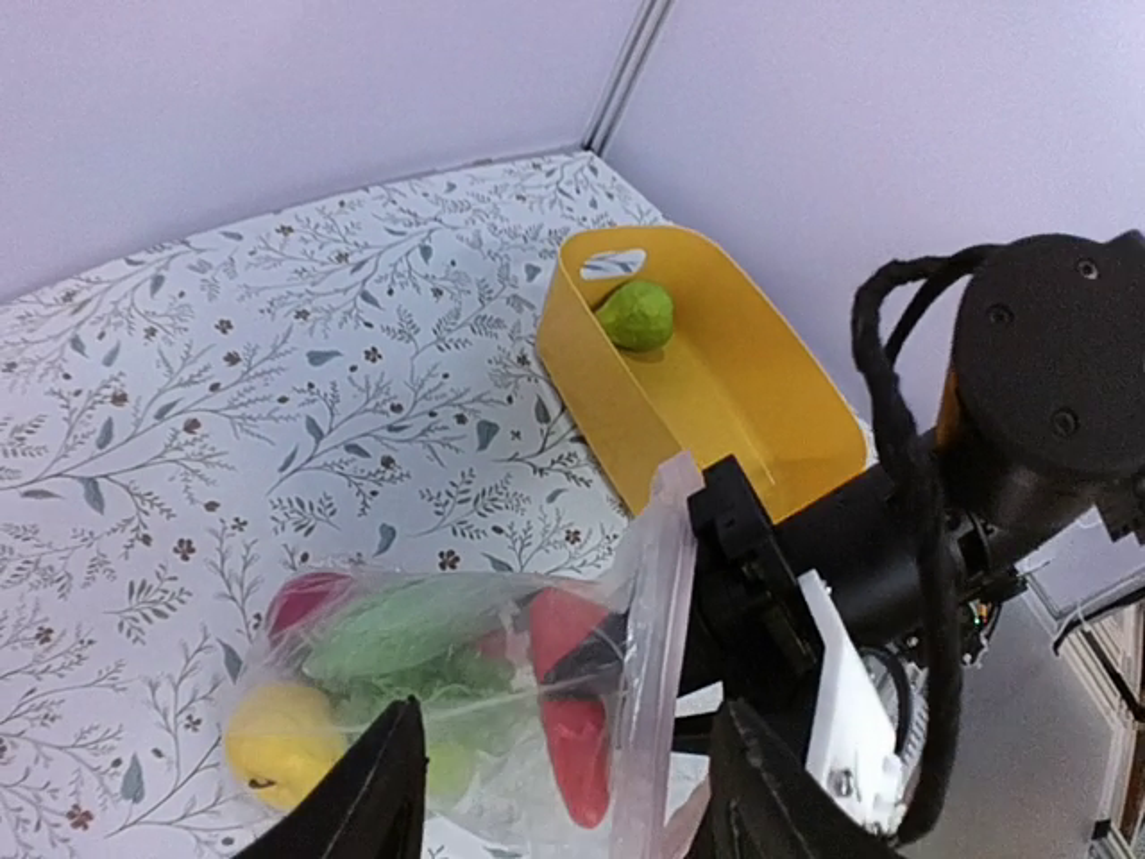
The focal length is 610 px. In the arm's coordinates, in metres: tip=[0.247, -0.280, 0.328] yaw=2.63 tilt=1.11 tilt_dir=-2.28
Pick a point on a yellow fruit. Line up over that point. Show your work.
Yellow fruit: pixel (283, 743)
Spot straight below the gripper: (391, 778)
Offset right in the image ≈ -0.067 m
Offset up in the image ≈ 0.008 m
Image right, in the arm's axes = (cos(yaw), sin(yaw)) = (cos(2.63), sin(2.63)) = (-0.872, 0.490)
Image up, in the arm's axes = (-sin(yaw), cos(yaw)) = (-0.490, -0.872)
Move = offset right × image right + offset up × image up = -0.067 × (-0.872, 0.490) + 0.008 × (-0.490, -0.872) = (0.055, -0.040) m
New position = tip + move = (0.247, -0.280) + (0.055, -0.040) = (0.302, -0.320) m
Length of the move = √(0.055² + (-0.040)²) = 0.068 m
Lined up already (within 0.02 m)? 0.068 ≥ 0.02, so no
